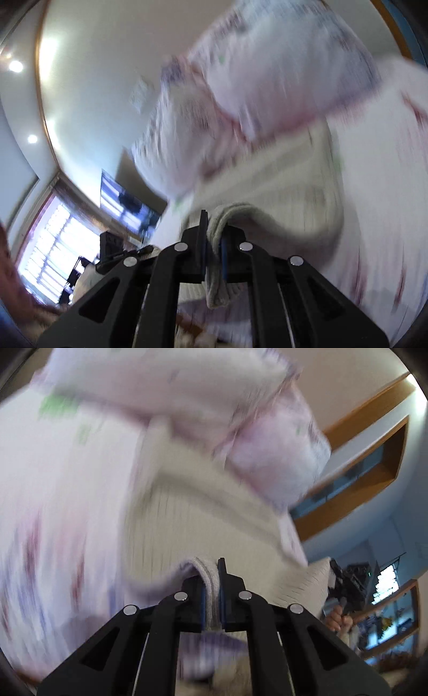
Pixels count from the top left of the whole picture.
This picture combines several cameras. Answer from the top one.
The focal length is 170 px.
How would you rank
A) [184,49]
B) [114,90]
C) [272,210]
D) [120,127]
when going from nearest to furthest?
[272,210]
[184,49]
[114,90]
[120,127]

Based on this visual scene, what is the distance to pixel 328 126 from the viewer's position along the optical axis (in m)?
0.279

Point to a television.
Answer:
(126, 203)

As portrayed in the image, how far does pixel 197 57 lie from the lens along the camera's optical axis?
383 millimetres

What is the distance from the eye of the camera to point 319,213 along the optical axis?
18.5 cm

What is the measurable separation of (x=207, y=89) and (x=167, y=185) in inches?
17.04

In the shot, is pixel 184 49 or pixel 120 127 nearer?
pixel 184 49

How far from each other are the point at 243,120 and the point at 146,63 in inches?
18.57

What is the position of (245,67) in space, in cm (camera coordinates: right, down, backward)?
(7.0, -24.5, -30.5)

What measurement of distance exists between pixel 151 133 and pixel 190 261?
64.1 cm

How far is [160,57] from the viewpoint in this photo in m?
0.469

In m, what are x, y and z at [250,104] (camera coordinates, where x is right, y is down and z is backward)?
(0.088, -0.170, -0.357)

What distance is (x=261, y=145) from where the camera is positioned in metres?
0.449

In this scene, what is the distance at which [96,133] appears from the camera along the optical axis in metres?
0.947

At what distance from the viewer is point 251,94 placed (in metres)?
0.339

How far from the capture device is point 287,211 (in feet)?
0.788

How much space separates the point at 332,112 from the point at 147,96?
690 millimetres

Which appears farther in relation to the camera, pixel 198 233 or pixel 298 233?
pixel 298 233
